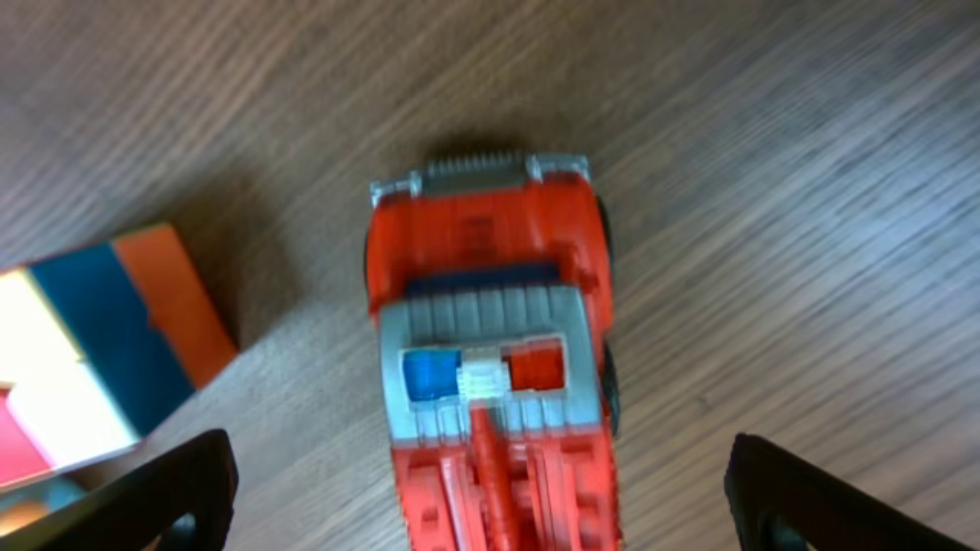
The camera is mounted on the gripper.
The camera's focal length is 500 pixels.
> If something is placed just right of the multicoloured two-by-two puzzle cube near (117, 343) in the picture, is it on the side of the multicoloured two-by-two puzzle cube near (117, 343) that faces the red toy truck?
yes
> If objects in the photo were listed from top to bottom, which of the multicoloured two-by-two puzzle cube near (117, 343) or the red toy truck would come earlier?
the red toy truck
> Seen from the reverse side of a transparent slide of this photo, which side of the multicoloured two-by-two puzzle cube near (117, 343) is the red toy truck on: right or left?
left
